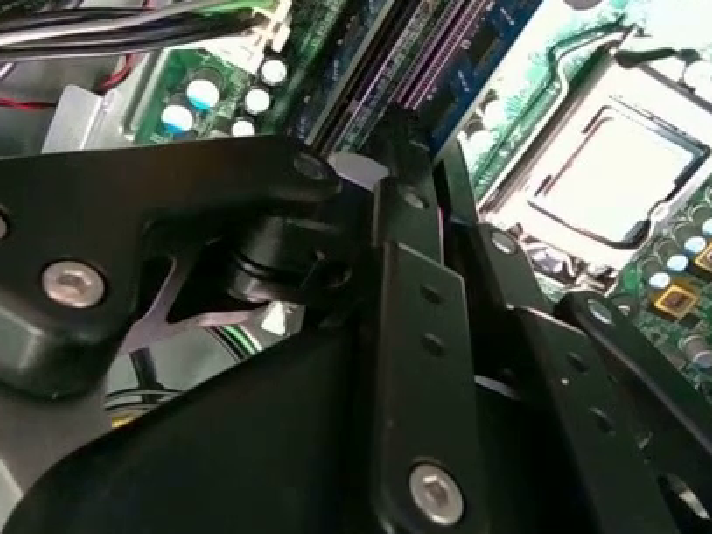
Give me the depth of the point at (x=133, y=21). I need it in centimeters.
11.8cm
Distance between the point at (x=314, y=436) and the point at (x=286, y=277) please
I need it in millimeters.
41mm
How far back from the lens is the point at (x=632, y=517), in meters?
0.075m
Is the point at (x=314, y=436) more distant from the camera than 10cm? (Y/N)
N
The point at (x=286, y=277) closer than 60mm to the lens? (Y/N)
N
